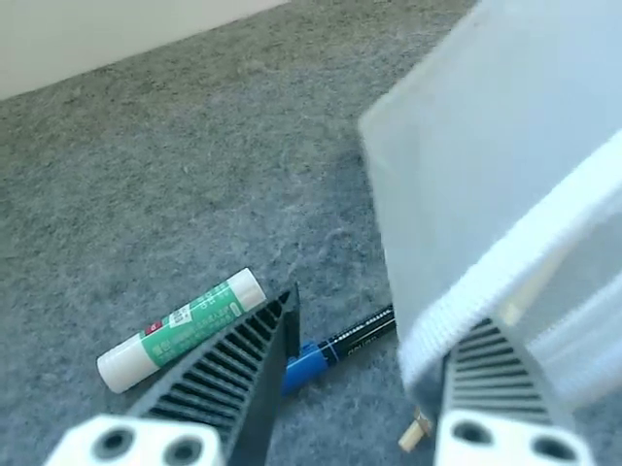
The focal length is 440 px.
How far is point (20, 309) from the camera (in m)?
0.24
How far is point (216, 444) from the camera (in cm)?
7.2
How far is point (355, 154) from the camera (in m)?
0.28
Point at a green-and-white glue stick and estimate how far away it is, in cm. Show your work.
Location: (173, 335)
Opposite edges: (103, 379), (257, 283)
Span in the image = √((257 − 103)² + (379 − 283)²) = 181 px
True span ≈ 8.1 cm
Depth = focal length × true span ÷ span in the image = 440 × 8.1 ÷ 181 = 19.7 cm
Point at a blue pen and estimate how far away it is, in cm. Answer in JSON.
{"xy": [323, 354], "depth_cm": 19.7}
